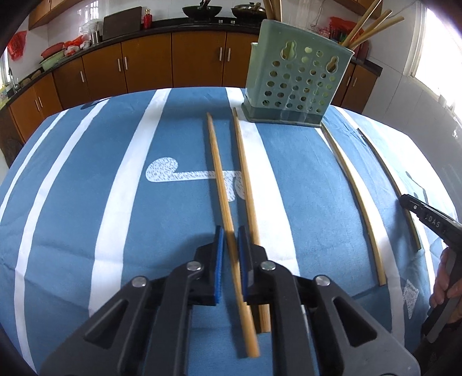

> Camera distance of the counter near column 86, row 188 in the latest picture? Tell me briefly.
Around 138 mm.
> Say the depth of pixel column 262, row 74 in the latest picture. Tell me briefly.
Depth: 176 mm.
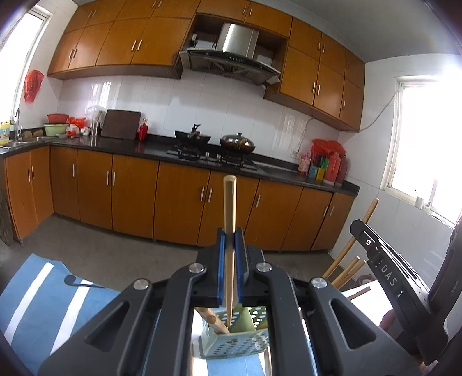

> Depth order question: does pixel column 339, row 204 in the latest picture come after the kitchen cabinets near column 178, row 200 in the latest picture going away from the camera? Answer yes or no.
yes
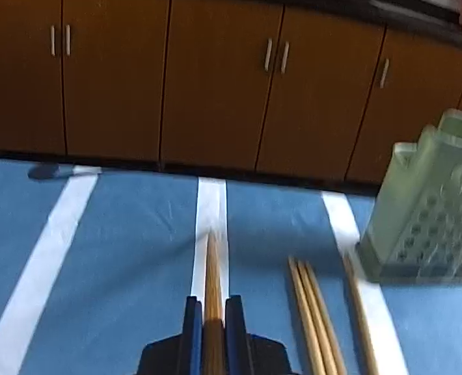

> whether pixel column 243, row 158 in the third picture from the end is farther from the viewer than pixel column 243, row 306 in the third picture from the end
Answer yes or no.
yes
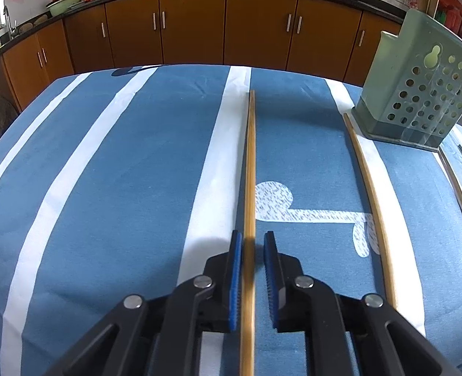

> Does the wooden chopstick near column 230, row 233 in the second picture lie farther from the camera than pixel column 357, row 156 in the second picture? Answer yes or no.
no
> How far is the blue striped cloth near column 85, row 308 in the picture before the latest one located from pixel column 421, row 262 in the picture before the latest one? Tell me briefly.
Best guess: 272 mm.
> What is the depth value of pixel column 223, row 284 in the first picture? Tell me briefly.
107 mm or so.
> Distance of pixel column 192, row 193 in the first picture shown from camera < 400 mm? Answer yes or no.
yes
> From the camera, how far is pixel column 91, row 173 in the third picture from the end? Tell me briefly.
1083 mm or so.
